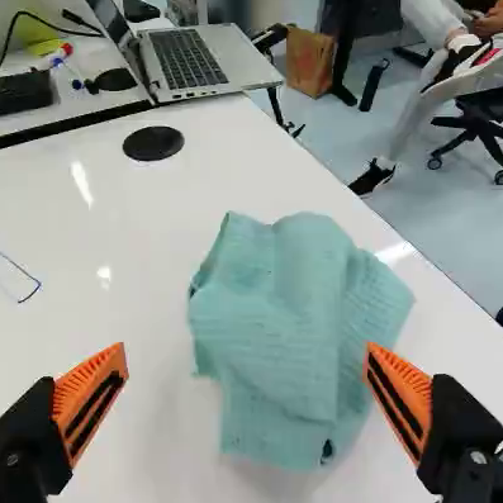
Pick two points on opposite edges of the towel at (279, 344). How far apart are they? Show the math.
Physical size ≈ 21.1 cm
Edges: (232, 454), (333, 221)
Size in the image = √((333 − 232)² + (454 − 221)²) = 254 px
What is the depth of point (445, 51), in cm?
111.7
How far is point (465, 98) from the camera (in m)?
1.356
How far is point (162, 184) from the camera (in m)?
0.395
